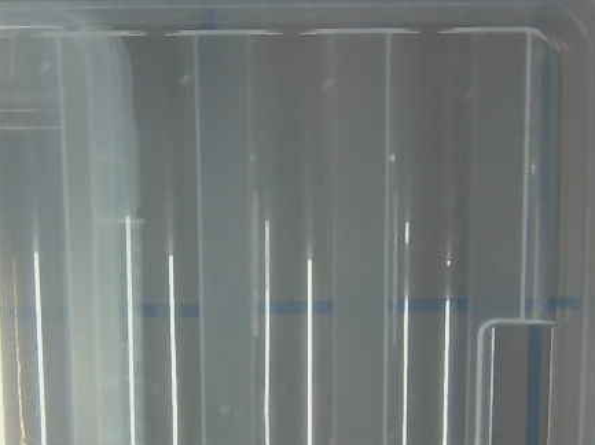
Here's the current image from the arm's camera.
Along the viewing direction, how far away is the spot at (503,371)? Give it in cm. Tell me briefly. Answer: Maybe 48.9 centimeters.
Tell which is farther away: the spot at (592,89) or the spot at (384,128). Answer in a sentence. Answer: The spot at (384,128), it's more distant.
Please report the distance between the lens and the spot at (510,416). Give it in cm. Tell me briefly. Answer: Around 49.1 centimeters.
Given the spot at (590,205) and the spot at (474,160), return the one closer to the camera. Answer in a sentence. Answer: Pretty sure it's the spot at (590,205).
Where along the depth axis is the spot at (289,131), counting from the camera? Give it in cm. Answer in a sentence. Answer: Its depth is about 47.3 centimeters.
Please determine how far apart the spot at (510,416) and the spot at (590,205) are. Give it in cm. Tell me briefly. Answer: About 25.6 centimeters.
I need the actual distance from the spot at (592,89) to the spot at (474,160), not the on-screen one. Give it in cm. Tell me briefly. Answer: About 19.5 centimeters, straight-line.
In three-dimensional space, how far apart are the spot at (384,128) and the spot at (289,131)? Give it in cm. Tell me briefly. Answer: Approximately 7.0 centimeters.
